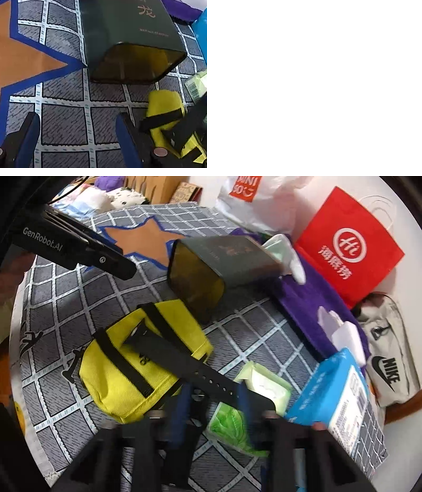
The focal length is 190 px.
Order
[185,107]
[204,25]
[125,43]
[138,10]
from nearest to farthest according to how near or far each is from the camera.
[125,43] → [138,10] → [185,107] → [204,25]

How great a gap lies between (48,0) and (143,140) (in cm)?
17.8

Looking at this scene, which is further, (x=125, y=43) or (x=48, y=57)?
(x=48, y=57)

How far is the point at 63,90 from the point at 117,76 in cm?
5.2

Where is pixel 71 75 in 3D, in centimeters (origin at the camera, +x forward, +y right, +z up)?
(16.6, -2.9, 0.8)

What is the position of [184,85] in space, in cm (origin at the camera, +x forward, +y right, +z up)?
(22.6, 10.6, -0.3)

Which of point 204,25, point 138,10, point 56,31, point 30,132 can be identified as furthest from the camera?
point 204,25

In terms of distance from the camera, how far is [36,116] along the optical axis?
10.9cm

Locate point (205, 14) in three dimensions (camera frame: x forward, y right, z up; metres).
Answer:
(0.263, 0.178, 0.111)

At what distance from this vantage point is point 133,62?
153 mm

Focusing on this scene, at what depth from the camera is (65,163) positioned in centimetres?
13.0

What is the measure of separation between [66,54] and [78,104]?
1.94 inches

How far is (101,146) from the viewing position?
147 millimetres

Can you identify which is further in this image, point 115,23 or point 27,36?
point 27,36

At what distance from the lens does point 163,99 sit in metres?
0.167

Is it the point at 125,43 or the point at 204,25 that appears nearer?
the point at 125,43

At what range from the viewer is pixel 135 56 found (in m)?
0.144

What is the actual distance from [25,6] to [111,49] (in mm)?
117

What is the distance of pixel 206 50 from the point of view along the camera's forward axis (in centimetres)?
26.9

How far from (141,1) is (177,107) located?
0.350 feet

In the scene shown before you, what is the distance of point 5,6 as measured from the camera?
0.552 ft

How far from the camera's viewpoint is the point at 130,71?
167 mm
